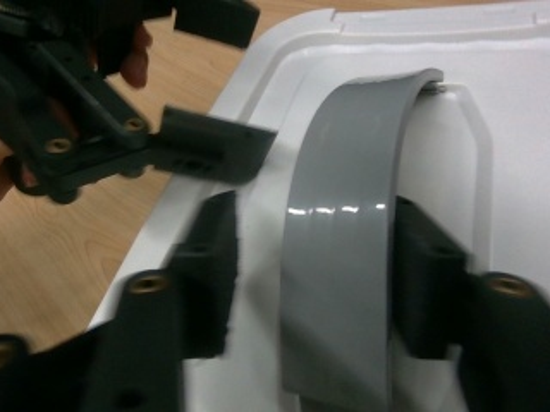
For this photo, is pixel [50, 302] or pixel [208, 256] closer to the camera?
pixel [208, 256]

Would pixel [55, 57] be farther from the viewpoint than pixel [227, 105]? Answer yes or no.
No.

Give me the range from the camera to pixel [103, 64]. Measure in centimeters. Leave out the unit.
17.9

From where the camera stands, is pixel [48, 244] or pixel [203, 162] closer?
pixel [203, 162]

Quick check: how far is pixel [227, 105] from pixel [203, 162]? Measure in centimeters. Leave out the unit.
6.4

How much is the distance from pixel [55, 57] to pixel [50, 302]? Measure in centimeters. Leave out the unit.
23.5

